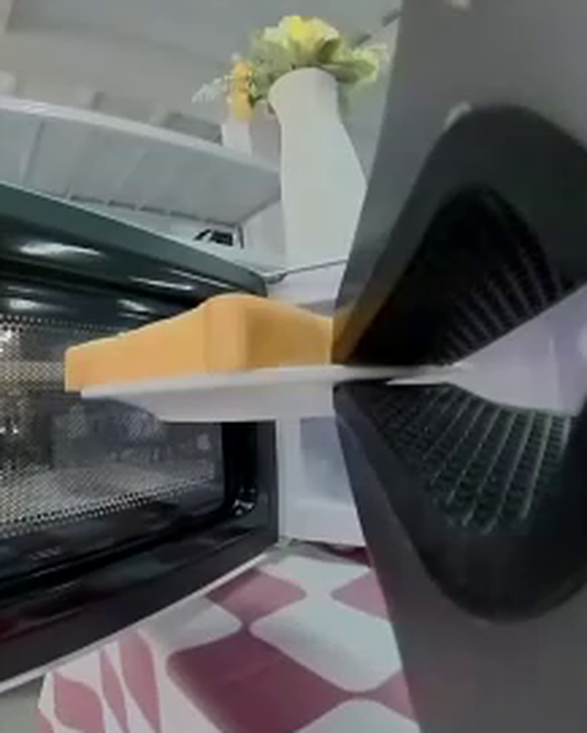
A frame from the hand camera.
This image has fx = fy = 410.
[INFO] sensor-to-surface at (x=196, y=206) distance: 185.3 cm
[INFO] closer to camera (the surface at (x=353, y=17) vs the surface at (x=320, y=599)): the surface at (x=320, y=599)
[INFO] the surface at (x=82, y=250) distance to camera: 18.8 cm
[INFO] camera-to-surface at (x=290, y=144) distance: 41.3 cm
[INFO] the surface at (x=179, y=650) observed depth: 19.8 cm
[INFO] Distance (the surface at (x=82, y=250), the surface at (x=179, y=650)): 23.1 cm
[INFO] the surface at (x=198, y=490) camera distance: 27.6 cm
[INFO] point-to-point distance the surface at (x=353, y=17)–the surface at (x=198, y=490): 265.4 cm
